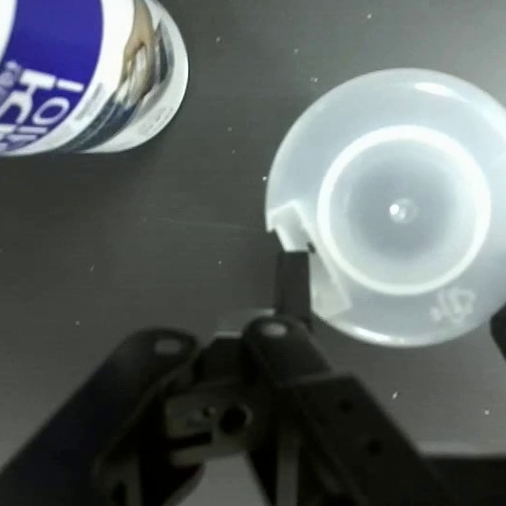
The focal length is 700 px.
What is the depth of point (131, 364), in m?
0.112
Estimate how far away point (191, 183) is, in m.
0.263
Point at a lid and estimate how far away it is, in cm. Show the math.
Location: (405, 179)
Opposite edges: (343, 84), (477, 326)
Size in the image = sqrt((477 - 343)**2 + (326 - 84)**2) = 277 px
True size ~ 7.0 cm
Distance = focal length * true size / size in the image = 700 * 7.0 / 277 = 17.7 cm
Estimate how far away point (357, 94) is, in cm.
18.2
